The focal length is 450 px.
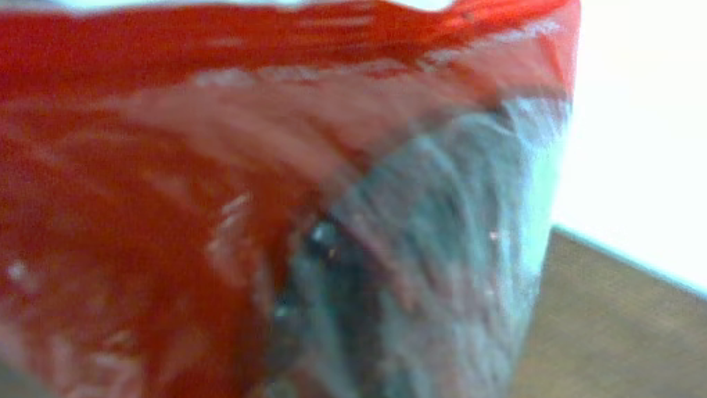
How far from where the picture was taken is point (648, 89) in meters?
0.343

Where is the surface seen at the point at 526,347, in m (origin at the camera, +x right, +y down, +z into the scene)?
(0.103, 0.088, 0.263)

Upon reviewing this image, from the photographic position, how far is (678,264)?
28.7 cm

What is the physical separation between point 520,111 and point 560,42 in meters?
0.091

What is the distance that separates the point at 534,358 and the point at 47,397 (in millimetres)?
273

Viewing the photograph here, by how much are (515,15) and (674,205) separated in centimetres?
19.2

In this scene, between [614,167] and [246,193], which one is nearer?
[246,193]

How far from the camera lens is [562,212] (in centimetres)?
29.9

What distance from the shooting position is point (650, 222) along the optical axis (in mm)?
287

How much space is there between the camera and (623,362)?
10.25 inches

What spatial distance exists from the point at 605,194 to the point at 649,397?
0.410 feet

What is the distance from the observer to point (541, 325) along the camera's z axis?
269 mm

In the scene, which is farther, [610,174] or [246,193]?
[610,174]

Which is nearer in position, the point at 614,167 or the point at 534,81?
the point at 614,167

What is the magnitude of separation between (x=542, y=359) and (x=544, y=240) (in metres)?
0.077

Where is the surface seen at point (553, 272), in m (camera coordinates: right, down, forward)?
(0.128, 0.047, 0.285)

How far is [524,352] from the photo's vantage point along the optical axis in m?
0.262

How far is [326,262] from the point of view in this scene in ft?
0.808

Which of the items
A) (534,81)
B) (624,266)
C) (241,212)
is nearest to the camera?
(241,212)

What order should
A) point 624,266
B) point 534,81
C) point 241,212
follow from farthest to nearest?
point 534,81, point 624,266, point 241,212

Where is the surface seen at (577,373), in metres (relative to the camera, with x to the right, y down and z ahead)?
(0.131, 0.102, 0.256)

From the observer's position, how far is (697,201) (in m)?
0.299

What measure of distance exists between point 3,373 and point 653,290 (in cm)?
38.8
